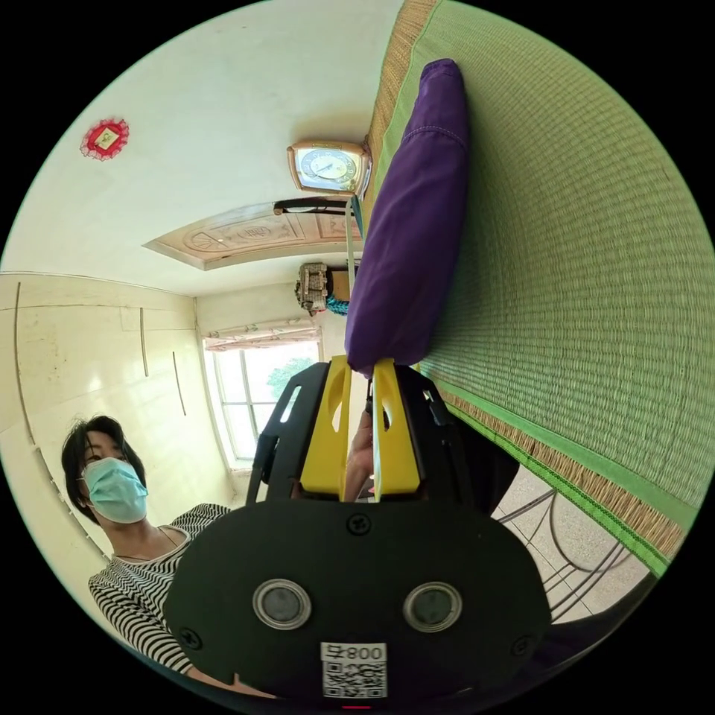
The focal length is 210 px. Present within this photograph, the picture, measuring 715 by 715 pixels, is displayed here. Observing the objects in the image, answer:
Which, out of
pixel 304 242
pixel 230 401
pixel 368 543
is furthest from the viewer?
pixel 230 401

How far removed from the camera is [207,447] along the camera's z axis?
3.154 metres

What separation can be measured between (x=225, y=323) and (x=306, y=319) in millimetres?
1451

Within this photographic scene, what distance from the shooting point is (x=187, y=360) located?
9.149 feet

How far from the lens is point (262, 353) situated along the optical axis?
11.194 feet

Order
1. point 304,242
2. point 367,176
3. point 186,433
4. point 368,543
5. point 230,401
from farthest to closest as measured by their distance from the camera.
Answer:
1. point 230,401
2. point 186,433
3. point 304,242
4. point 367,176
5. point 368,543

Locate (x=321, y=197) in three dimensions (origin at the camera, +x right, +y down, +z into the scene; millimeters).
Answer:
(-273, -1129, 1160)

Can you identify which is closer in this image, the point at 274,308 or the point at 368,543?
the point at 368,543

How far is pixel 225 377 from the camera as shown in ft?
11.322

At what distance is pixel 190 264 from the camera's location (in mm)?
1708

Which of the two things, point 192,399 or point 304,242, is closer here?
point 304,242

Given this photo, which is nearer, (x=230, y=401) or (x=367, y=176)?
(x=367, y=176)

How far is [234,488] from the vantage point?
3.727 metres

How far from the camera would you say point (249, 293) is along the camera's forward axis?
3.070 meters

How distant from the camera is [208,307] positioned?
9.795 ft

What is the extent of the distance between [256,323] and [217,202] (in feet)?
7.959

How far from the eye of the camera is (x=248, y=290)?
3056 mm

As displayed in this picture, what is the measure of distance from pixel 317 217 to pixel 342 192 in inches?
22.67

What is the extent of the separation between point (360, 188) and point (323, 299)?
1.688 metres

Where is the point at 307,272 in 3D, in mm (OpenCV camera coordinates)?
(-667, -1104, 2398)

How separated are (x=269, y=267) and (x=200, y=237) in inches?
42.10

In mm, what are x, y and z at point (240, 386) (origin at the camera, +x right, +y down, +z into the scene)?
(-2273, 447, 3526)

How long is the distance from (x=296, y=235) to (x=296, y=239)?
9.7 centimetres
